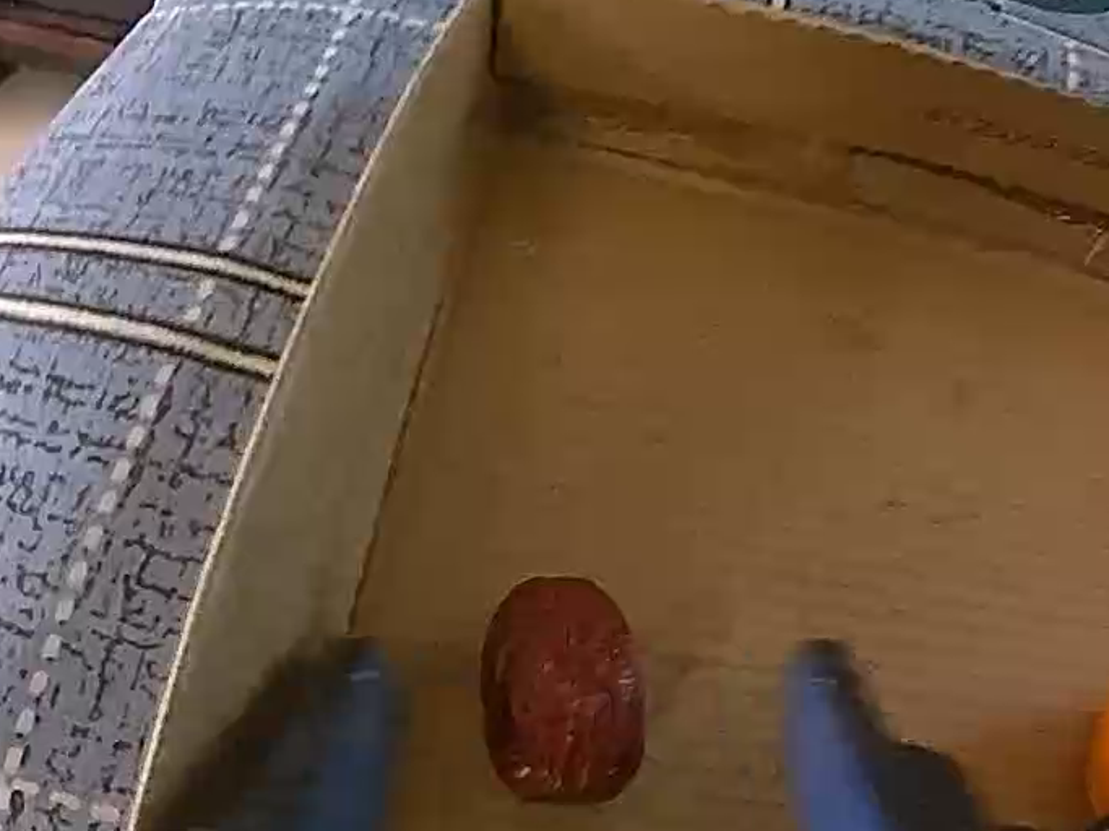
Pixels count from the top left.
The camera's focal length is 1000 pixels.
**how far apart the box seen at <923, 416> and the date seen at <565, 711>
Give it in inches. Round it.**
3 in

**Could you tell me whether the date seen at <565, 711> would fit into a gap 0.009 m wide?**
no

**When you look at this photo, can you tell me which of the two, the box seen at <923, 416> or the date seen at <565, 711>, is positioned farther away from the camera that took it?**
the box

